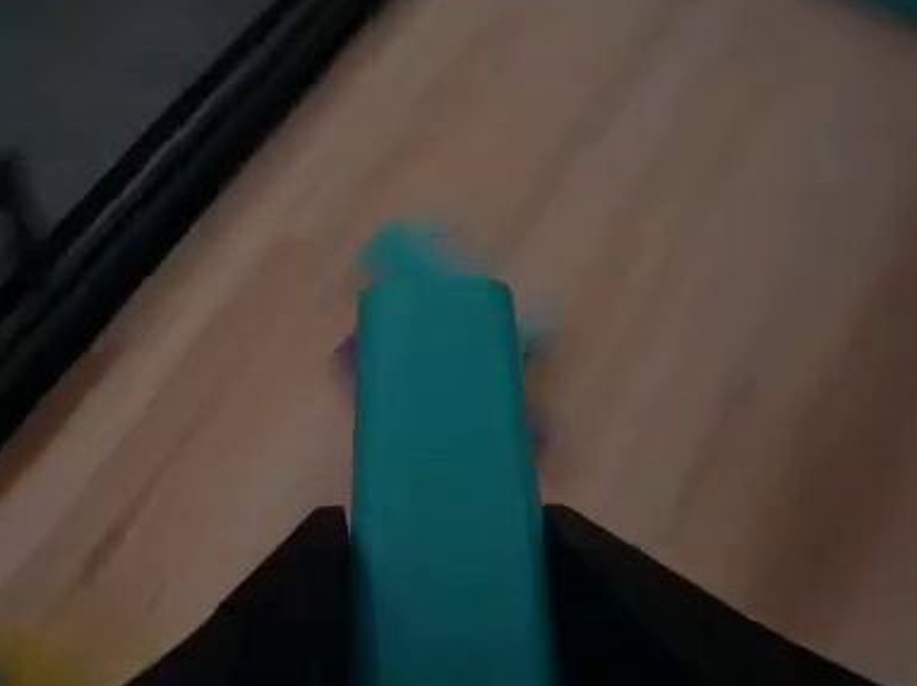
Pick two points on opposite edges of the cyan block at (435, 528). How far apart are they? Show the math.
Real size ~ 2.3 cm
Edge pixels: (351, 528), (543, 528)
Apparent size = 543 - 351 = 192 px
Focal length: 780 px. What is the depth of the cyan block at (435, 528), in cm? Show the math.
Depth = focal length * real size / apparent size = 780 * 2.3 / 192 = 9.3 cm
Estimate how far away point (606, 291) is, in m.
0.277
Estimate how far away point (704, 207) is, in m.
0.288
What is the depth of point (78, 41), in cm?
189.7
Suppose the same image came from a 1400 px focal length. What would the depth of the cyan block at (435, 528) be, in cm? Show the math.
Depth = focal length * real size / apparent size = 1400 * 2.3 / 192 = 16.8 cm
